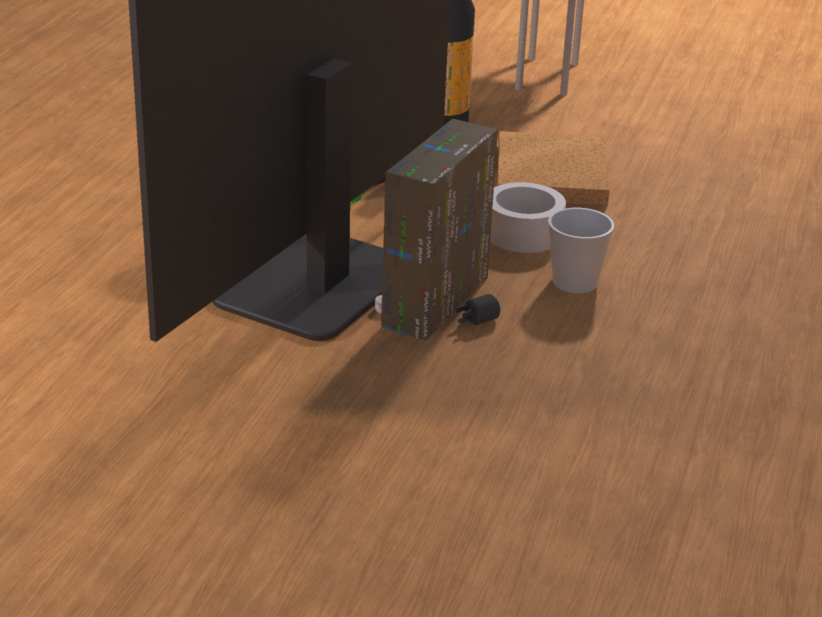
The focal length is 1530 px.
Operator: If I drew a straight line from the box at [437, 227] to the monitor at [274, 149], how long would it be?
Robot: Around 0.2 m.
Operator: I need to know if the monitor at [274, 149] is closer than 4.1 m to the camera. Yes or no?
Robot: Yes.
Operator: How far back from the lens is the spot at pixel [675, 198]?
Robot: Around 2.1 m.
